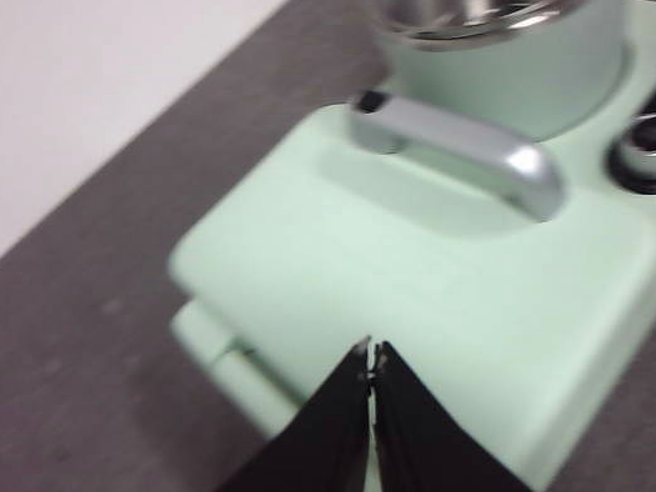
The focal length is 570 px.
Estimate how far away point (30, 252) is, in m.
0.601
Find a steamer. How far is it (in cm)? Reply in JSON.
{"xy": [512, 44], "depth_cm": 30.3}
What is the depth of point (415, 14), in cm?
38.6
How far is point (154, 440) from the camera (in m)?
0.401
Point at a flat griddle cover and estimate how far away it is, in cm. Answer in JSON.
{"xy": [437, 276], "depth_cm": 29.0}
